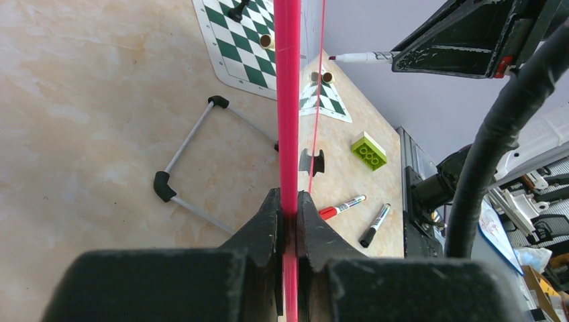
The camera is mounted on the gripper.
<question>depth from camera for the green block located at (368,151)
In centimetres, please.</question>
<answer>approximately 53.5cm</answer>
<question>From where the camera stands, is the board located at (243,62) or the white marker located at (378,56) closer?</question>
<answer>the white marker</answer>
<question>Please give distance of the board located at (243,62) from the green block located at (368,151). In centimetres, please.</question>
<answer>approximately 27.0cm</answer>
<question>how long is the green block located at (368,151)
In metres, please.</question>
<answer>approximately 0.073m</answer>
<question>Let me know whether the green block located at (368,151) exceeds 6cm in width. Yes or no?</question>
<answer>no</answer>
